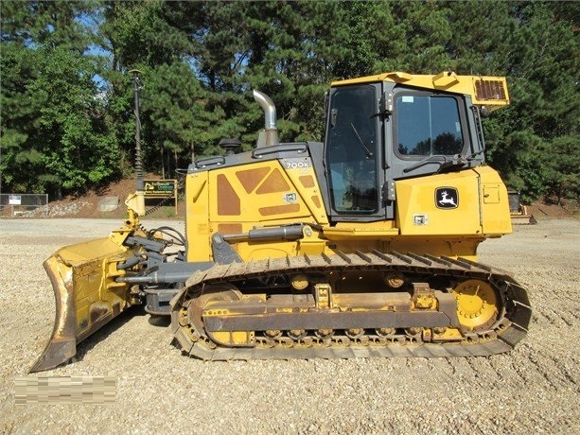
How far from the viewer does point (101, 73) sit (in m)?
32.5

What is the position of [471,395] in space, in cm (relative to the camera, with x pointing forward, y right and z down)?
(340, 153, 150)

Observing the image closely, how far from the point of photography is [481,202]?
417 cm

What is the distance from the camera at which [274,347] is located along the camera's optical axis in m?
4.14

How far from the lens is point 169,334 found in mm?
4826

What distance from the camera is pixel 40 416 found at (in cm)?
317

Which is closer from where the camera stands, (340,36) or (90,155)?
(340,36)

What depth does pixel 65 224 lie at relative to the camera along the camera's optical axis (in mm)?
20686

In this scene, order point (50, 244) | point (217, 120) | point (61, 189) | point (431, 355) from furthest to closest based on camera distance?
point (61, 189) > point (217, 120) > point (50, 244) > point (431, 355)

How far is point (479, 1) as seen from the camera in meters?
26.9

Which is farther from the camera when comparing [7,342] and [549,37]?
[549,37]

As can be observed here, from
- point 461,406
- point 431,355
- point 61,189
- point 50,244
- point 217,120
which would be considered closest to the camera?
point 461,406

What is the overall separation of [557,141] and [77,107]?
110 ft

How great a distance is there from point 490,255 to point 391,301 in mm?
7516

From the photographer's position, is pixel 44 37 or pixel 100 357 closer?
pixel 100 357

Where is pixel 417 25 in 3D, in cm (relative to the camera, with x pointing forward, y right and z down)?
(2569, 812, -1224)

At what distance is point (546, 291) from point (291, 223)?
488 cm

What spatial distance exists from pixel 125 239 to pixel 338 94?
3342mm

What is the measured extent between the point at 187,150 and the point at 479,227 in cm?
2500

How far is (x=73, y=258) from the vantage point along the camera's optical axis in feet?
14.1

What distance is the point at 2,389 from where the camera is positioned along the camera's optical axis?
11.7 feet

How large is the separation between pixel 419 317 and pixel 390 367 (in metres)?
0.59

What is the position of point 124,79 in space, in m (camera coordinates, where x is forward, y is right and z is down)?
(32.77, -13.41, -11.15)
